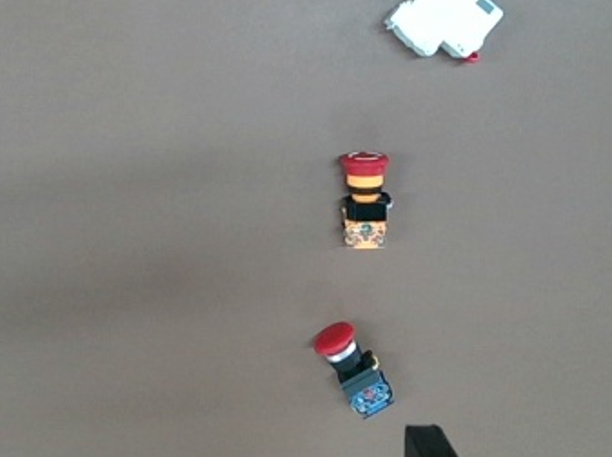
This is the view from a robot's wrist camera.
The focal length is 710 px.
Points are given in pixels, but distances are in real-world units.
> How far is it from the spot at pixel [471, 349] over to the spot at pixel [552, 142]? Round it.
About 0.19 m.
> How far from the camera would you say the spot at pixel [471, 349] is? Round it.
The depth is 0.64 m.
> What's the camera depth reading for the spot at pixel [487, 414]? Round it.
I'd estimate 0.66 m.
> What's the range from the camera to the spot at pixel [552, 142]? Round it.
Somewhere near 0.60 m.
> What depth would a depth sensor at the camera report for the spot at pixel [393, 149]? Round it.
Around 0.60 m.
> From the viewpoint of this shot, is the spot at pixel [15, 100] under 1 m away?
Yes.
